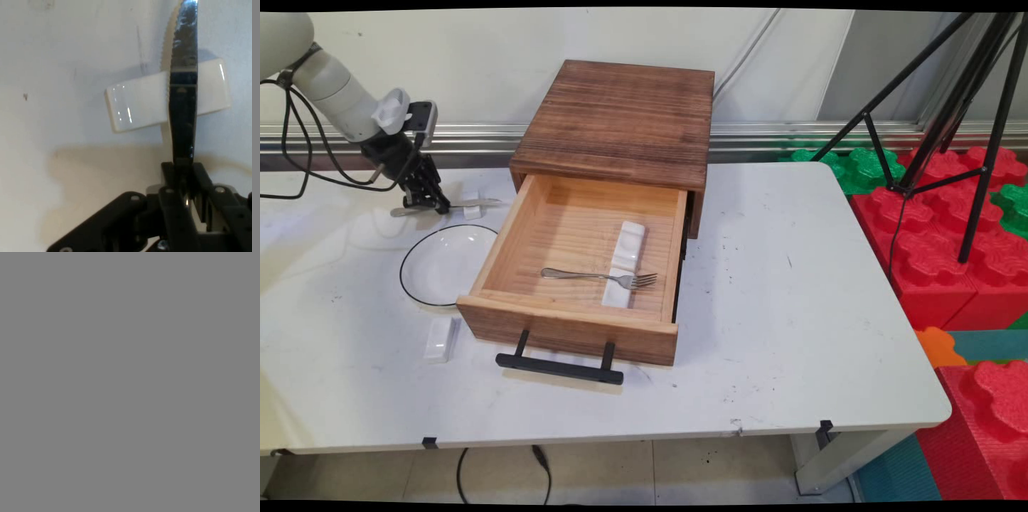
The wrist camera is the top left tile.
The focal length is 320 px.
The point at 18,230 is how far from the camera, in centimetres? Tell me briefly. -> Relative to the camera, the point at 18,230 sits at a depth of 22.8 cm.
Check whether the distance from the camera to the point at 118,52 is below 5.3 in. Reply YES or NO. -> NO
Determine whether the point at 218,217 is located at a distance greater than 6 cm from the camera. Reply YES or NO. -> YES
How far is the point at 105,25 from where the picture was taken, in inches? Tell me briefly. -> Seen from the camera, the point at 105,25 lies at a depth of 8.3 in.
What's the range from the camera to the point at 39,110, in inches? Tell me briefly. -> The distance between the lens and the point at 39,110 is 8.7 in.
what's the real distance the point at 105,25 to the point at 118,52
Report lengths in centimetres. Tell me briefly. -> A string stretched from the point at 105,25 to the point at 118,52 would measure 2.0 cm.
